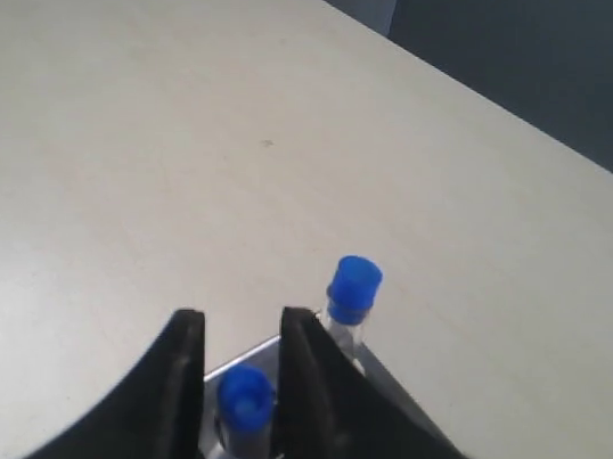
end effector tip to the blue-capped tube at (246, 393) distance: 0.9 cm.
